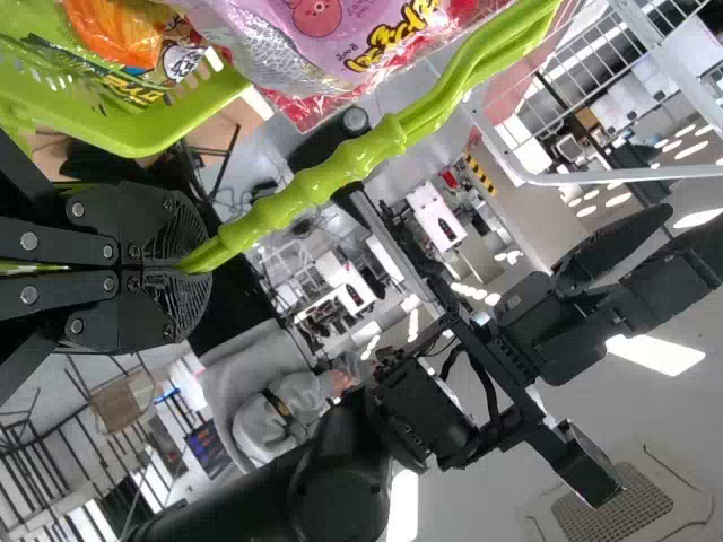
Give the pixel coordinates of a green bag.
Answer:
[40,28]

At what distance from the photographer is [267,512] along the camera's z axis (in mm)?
322
